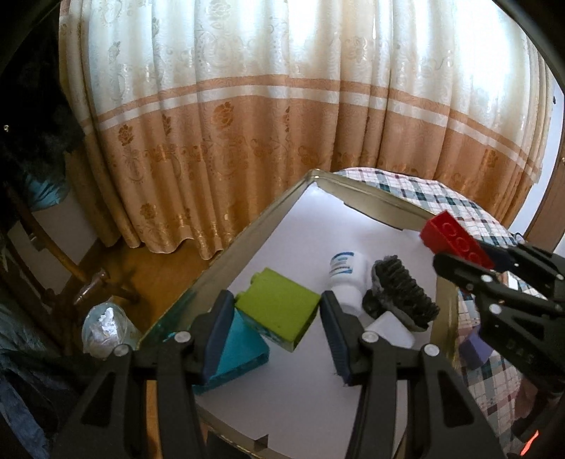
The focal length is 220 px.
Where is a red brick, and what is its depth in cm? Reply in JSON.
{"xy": [454, 238], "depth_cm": 11.7}
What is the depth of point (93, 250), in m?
0.97
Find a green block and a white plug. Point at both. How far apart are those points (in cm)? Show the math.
Green block: at (277, 313), depth ≈ 10.7 cm
White plug: at (390, 328), depth ≈ 14.0 cm
Difference across the image ≈ 9.3 cm
Depth difference = 14.0 - 10.7 = 3.3 cm
Straight-line distance = √(difference across the image² + depth difference²) = √(9.3² + 3.3²) = 9.9 cm
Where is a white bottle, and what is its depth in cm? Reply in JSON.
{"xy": [346, 279], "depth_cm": 16.2}
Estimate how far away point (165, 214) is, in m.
0.83
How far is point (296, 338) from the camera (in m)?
0.10
